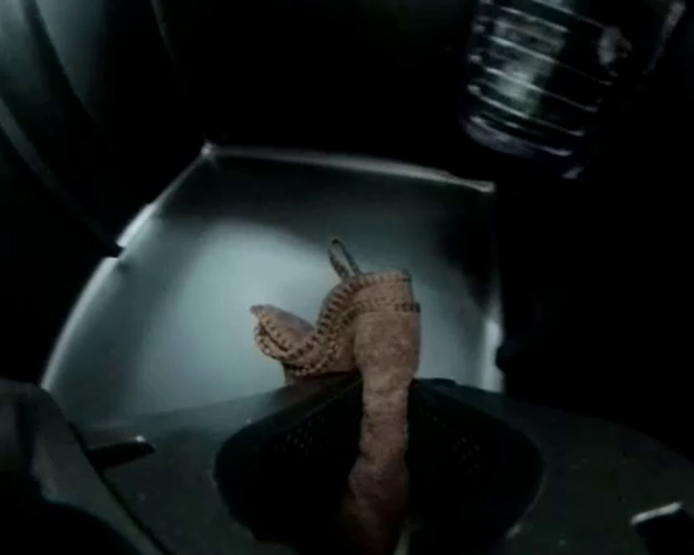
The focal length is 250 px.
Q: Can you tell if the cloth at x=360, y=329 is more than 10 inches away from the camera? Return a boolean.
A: false
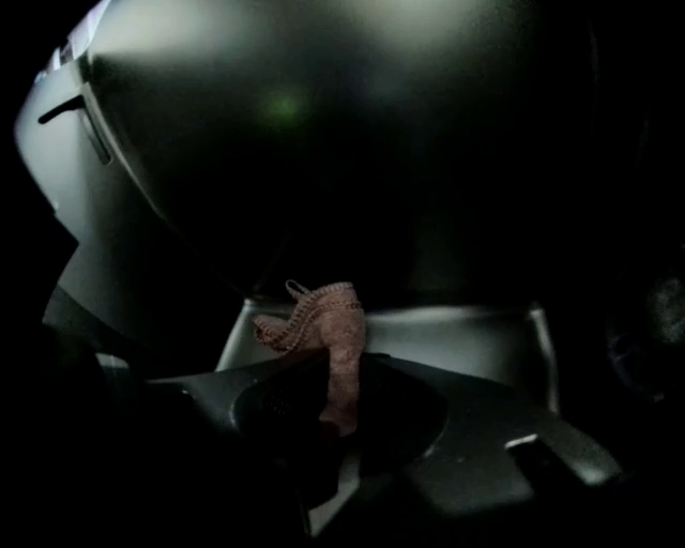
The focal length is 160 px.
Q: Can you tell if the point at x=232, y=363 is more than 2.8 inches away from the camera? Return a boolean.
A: true
